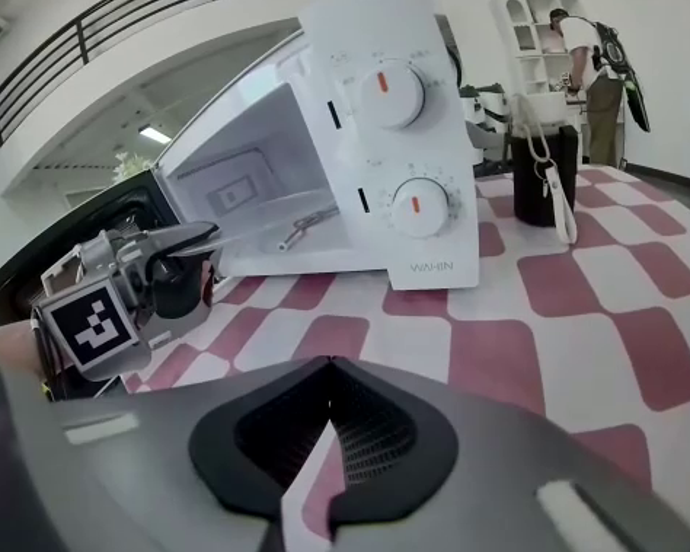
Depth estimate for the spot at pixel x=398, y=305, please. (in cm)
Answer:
Maybe 22.2 cm.
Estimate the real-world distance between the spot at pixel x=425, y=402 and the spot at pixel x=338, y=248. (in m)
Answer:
roughly 0.202 m
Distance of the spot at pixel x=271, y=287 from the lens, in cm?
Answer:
About 33.5 cm.
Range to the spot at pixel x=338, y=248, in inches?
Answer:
The spot at pixel x=338, y=248 sits about 10.1 in away.
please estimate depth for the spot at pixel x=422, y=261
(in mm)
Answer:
I'd say 182 mm.
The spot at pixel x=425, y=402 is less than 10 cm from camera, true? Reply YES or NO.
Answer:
YES
